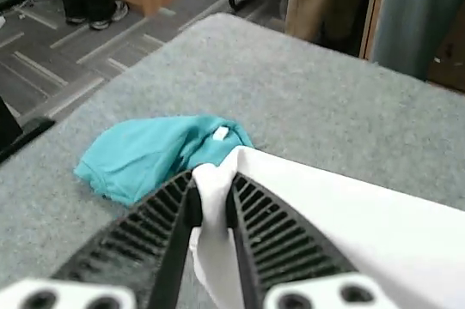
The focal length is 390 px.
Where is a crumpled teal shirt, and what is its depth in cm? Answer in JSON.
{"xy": [156, 151], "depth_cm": 44.9}
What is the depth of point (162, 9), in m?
2.094
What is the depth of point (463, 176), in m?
0.444
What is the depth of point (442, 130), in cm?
49.0
